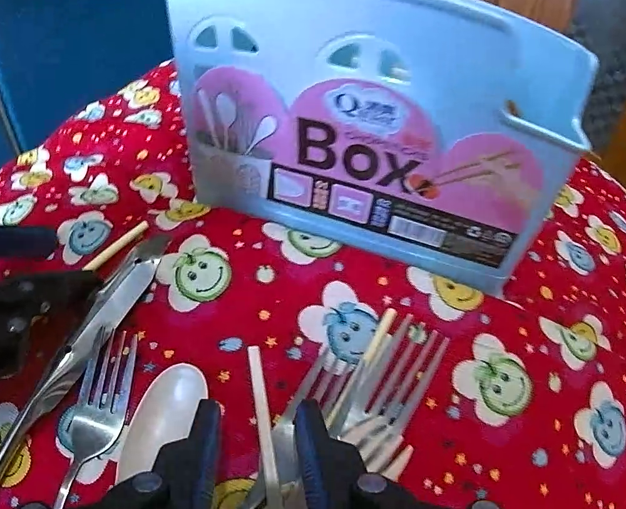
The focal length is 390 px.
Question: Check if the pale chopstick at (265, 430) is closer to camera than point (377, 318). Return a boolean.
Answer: true

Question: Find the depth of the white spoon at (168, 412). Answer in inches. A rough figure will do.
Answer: Close to 5 inches.

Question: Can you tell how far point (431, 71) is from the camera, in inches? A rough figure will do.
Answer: Around 5 inches.

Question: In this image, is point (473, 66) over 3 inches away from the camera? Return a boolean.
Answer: true

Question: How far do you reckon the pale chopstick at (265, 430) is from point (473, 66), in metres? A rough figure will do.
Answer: That's roughly 0.15 metres.

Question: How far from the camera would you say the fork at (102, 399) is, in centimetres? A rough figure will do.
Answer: I'd say 13 centimetres.

